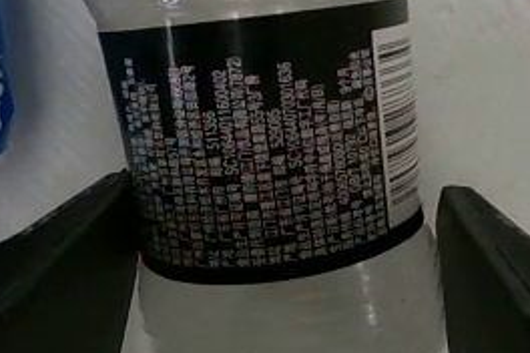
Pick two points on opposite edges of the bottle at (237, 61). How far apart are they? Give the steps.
True span ≈ 4.8 cm
Endpoints: (109, 70), (408, 49)
Apparent span = √((408 - 109)² + (70 - 49)²) = 300 px
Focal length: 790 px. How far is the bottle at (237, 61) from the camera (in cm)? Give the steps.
Distance = focal length · true span / apparent span = 790 · 4.8 / 300 = 12.6 cm
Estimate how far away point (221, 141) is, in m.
0.119
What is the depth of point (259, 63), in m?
0.117
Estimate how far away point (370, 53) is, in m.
0.123
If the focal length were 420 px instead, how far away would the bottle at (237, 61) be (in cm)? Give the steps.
Distance = focal length · true span / apparent span = 420 · 4.8 / 300 = 6.7 cm
